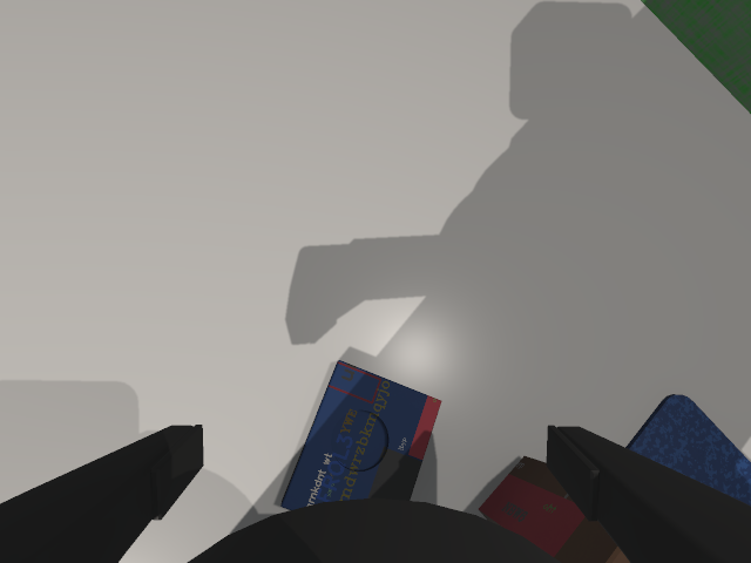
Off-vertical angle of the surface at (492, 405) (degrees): 90 degrees
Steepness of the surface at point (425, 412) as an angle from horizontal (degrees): 0 degrees
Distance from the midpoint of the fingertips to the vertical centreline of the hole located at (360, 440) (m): 0.006 m
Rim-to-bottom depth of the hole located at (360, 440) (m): 0.003 m
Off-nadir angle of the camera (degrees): 16 degrees
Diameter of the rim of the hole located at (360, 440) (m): 0.024 m
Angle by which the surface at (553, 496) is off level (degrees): 90 degrees
